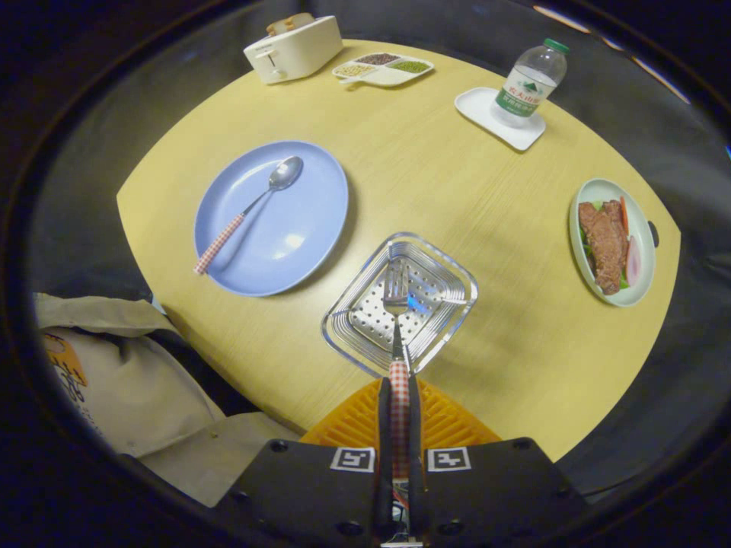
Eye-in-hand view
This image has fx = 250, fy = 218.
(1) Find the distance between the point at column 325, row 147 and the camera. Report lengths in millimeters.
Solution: Roughly 295mm from the viewpoint.
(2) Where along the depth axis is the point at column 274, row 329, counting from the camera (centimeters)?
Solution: Looks like 28.2cm.
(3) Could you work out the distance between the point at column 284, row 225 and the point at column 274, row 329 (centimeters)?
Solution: Somewhere around 14.2cm.
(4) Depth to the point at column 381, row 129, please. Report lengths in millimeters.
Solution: Around 289mm.
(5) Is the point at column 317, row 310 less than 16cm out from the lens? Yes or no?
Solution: No.
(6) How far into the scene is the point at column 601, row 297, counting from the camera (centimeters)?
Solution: I'd say 21.2cm.
